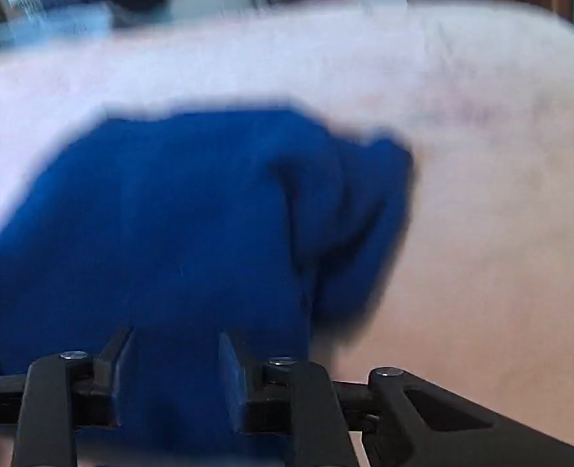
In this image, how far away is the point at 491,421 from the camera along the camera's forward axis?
0.241 feet

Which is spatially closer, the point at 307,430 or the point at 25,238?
the point at 307,430

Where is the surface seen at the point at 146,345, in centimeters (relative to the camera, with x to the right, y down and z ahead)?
(-5.3, 4.3, 17.9)

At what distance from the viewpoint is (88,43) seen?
2.302ft

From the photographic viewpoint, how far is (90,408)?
3.23 inches

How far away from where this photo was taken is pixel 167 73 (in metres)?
0.519

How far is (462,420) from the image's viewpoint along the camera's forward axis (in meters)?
0.077

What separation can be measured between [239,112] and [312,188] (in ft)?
0.327

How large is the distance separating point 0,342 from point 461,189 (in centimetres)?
26.3

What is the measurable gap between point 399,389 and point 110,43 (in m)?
0.729

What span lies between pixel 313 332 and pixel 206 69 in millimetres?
386

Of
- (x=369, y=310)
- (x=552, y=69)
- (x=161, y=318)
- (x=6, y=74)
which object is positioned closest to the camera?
(x=161, y=318)

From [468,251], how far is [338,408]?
187 millimetres

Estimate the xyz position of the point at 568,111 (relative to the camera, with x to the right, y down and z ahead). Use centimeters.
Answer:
(24.1, -9.6, 35.4)

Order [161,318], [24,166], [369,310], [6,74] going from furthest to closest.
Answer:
[6,74], [24,166], [369,310], [161,318]

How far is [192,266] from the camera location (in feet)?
0.661

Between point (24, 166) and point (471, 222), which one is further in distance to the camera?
point (24, 166)

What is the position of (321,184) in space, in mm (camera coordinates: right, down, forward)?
(17, -23, 235)

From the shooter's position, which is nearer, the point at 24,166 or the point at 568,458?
the point at 568,458

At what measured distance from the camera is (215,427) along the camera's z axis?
0.491 ft

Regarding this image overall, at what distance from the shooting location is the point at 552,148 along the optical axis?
0.313 meters

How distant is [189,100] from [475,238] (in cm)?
30.0

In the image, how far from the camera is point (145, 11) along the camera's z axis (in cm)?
162.6
